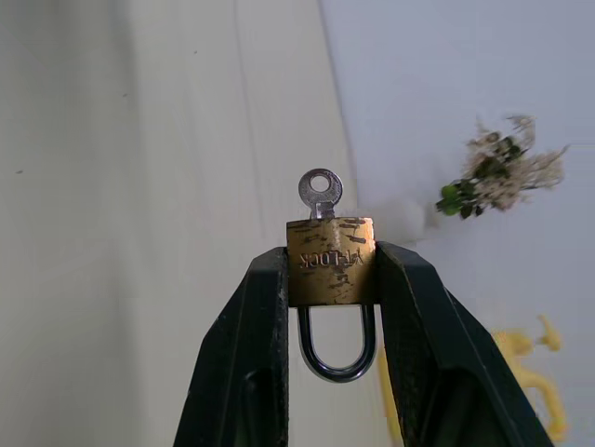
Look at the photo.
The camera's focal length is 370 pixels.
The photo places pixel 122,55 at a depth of 22.1 cm.
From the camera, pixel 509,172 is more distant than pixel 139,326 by 30.0 cm.
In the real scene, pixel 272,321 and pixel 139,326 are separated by 13.9 cm, point to point.
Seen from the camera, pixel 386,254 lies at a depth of 9.0 cm.
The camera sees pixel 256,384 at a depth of 6.3 cm.
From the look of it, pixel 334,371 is 9.4 cm from the camera.
